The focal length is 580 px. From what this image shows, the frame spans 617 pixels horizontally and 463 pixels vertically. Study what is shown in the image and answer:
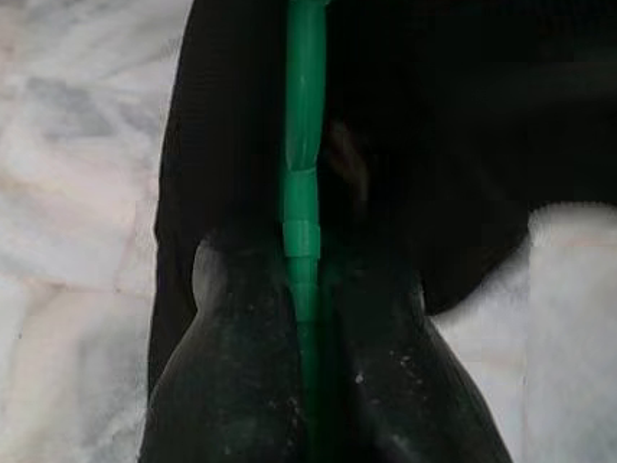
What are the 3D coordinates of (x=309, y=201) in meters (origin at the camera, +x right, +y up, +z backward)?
(0.000, 0.005, -0.089)

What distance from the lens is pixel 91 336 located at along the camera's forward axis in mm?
785

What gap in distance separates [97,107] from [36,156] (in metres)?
0.130

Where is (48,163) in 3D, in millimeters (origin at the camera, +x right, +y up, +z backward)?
(-418, 108, -884)

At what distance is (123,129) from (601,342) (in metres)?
0.796

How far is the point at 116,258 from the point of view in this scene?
83.5 cm

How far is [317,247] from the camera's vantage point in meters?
0.087

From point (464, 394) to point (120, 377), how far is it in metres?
0.777

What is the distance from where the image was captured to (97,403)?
2.459 feet

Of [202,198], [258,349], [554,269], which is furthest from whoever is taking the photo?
[554,269]

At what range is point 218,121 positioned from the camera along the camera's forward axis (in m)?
0.094

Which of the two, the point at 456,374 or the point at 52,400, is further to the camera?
the point at 52,400

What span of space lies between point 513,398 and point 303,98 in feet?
2.692

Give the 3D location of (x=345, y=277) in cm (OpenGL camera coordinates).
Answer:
(0.5, -0.6, -8.0)

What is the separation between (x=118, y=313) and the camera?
31.58 inches

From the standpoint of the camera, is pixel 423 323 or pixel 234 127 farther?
pixel 234 127

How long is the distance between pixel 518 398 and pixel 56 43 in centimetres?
94.1

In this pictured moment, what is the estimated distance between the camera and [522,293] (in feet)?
2.887

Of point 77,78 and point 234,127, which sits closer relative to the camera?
point 234,127

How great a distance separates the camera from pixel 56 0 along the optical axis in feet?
3.371

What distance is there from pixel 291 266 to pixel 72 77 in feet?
3.275

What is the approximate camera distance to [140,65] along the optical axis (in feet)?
3.208

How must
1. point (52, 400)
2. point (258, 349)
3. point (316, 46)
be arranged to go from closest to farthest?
point (258, 349) < point (316, 46) < point (52, 400)
